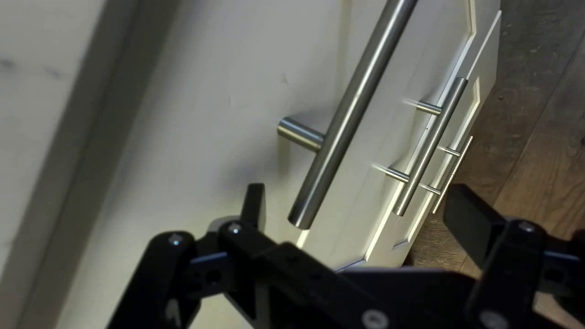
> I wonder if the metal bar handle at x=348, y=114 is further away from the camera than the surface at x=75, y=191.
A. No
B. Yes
B
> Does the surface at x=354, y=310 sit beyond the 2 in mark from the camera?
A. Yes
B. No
A
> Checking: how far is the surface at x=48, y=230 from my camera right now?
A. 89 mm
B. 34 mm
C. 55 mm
A
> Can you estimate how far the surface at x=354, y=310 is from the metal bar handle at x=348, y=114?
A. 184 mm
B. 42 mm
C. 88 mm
C
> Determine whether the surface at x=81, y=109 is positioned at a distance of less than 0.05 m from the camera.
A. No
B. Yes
A
